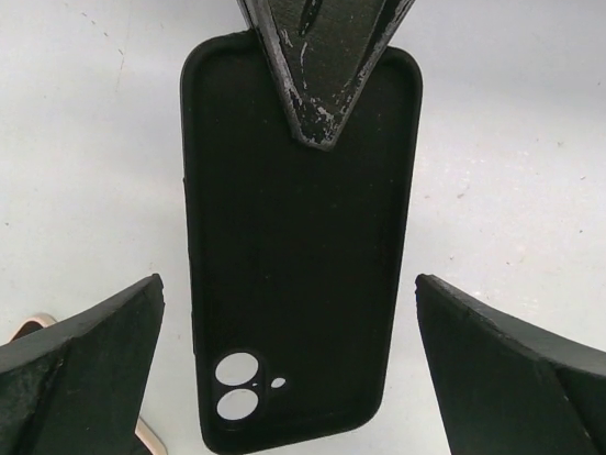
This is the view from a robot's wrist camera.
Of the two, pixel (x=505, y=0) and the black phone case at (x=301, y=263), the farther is pixel (x=505, y=0).
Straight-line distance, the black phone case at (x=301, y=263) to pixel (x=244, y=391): 5.8 cm.
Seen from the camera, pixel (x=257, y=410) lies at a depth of 16.8 cm.
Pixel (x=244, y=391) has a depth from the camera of 16.4 cm.
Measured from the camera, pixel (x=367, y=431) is 27.4 cm away.
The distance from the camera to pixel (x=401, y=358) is 27.3 cm.
